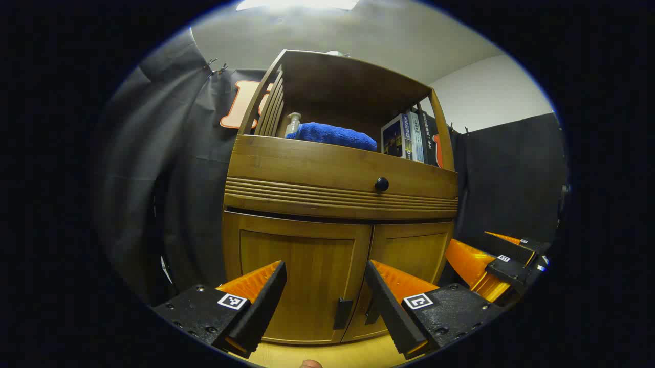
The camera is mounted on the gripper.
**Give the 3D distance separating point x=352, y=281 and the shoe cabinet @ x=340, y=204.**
19.0 cm

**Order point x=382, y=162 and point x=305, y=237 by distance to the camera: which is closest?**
point x=305, y=237

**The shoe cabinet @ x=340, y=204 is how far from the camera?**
27.8 cm

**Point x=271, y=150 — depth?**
26.6 cm

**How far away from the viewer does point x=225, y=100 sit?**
58.3 cm

